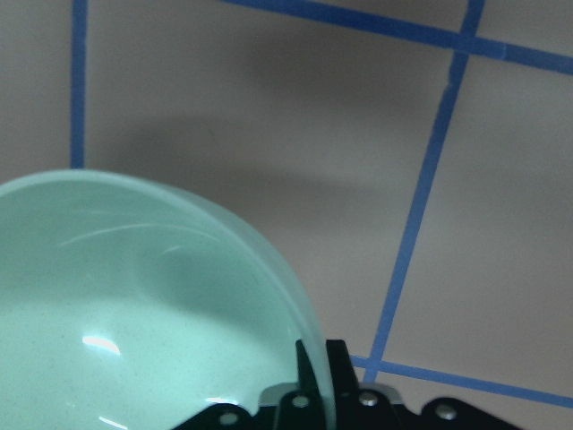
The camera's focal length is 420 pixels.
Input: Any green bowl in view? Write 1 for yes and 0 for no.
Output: 1
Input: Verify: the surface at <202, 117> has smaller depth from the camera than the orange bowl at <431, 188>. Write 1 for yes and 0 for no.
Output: I don't see the orange bowl anywhere in the frame.
